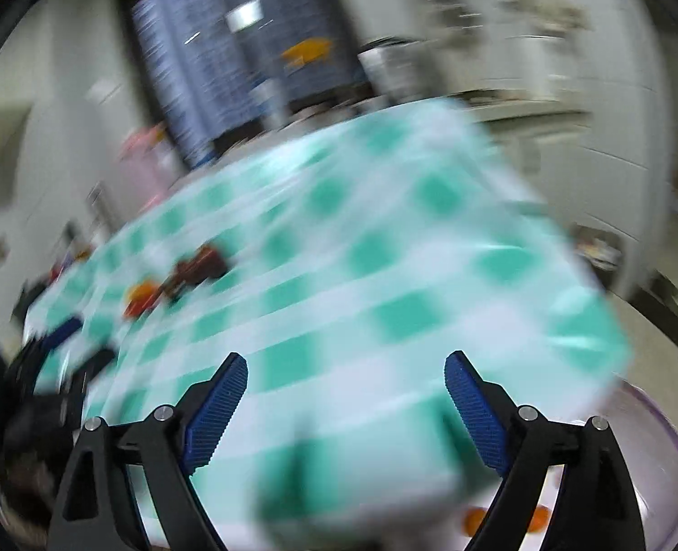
pixel (x=162, y=360) depth value: 30.5 cm
pixel (x=427, y=349) range from camera: 19.6 cm
depth of pixel (x=413, y=74): 93.5 cm
pixel (x=137, y=288) distance from lens: 47.7 cm
